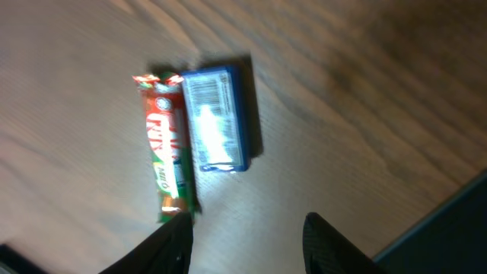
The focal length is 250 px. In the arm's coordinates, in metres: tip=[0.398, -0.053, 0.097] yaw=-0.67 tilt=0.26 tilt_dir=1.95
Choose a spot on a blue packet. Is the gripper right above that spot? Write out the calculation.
Blue packet: pixel (217, 118)
Going straight down, the gripper lands at: (274, 138)
Offset right in the image ≈ -0.039 m
Offset up in the image ≈ 0.019 m
Image right, in the arm's axes = (cos(yaw), sin(yaw)) = (cos(-0.67), sin(-0.67)) = (0.784, -0.621)
Image up, in the arm's axes = (-sin(yaw), cos(yaw)) = (0.621, 0.784)
Move = offset right * image right + offset up * image up = -0.039 * (0.784, -0.621) + 0.019 * (0.621, 0.784) = (-0.019, 0.039) m
Target = tip + move = (0.398, -0.053) + (-0.019, 0.039) = (0.379, -0.014) m
Length of the move = sqrt((-0.019)^2 + 0.039^2) = 0.043 m
Lined up (within 0.02 m)? 0.043 >= 0.02, so no
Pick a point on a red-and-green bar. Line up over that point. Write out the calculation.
Red-and-green bar: pixel (168, 144)
Going straight down, the gripper lands at: (274, 138)
Offset right in the image ≈ -0.084 m
Offset up in the image ≈ -0.008 m
Image right, in the arm's axes = (cos(yaw), sin(yaw)) = (cos(-0.67), sin(-0.67)) = (0.784, -0.621)
Image up, in the arm's axes = (-sin(yaw), cos(yaw)) = (0.621, 0.784)
Move = offset right * image right + offset up * image up = -0.084 * (0.784, -0.621) + (-0.008) * (0.621, 0.784) = (-0.071, 0.046) m
Target = tip + move = (0.398, -0.053) + (-0.071, 0.046) = (0.327, -0.007) m
Length of the move = sqrt((-0.071)^2 + 0.046^2) = 0.085 m
Lined up to begin with (within 0.02 m)? 0.085 >= 0.02, so no
